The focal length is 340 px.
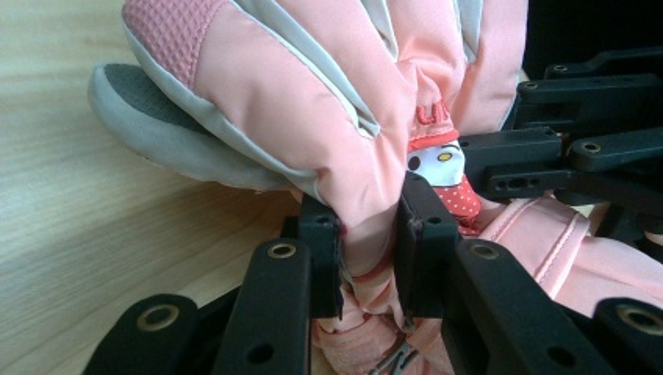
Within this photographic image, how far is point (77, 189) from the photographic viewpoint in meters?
0.120

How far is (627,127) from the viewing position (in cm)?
13.4

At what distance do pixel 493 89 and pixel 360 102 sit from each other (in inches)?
1.69

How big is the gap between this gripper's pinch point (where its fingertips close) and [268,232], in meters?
0.057

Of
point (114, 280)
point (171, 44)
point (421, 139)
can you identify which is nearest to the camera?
point (171, 44)

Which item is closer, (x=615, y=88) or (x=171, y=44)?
(x=171, y=44)

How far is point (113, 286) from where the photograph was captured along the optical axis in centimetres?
11.6

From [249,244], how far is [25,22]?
0.121 m

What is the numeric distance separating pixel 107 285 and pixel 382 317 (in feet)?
0.305

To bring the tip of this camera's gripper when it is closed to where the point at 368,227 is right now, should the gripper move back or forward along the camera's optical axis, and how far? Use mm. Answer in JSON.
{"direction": "back", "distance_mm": 28}

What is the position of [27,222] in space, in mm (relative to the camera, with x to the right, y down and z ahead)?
(-99, 11, 109)

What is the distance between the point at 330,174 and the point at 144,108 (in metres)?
0.042

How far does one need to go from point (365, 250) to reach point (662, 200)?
0.087 m

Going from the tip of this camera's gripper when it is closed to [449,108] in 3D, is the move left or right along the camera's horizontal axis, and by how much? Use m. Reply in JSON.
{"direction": "right", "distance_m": 0.025}

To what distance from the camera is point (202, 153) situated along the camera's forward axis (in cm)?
8.0

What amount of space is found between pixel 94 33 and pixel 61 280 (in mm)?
102

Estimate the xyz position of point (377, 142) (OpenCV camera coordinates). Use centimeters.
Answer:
(1.1, -1.1, 8.1)

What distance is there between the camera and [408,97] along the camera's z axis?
0.084m

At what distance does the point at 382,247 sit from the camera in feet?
0.298

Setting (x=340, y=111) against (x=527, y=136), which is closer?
(x=340, y=111)

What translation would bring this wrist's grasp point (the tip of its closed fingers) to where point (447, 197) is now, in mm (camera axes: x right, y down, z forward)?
(23, -5, -18)

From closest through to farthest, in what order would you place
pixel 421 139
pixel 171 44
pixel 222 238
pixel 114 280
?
pixel 171 44 → pixel 421 139 → pixel 114 280 → pixel 222 238

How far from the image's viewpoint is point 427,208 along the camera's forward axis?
7.8cm

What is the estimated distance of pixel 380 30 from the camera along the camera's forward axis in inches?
3.12

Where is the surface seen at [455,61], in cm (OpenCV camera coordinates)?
(3.5, -3.6, 9.6)

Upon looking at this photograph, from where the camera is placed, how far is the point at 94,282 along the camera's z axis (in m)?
0.114
